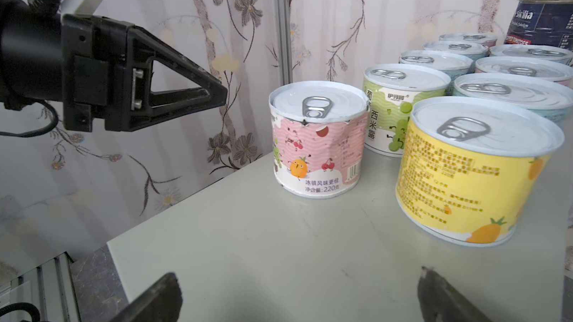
* **the yellow can at pixel [478, 146] length estimate:** 94mm
* **distance camera to the yellow can at pixel [478, 146]:** 125mm
* **the yellow can at pixel [478, 146] → the green can at pixel [397, 85] length:** 89mm
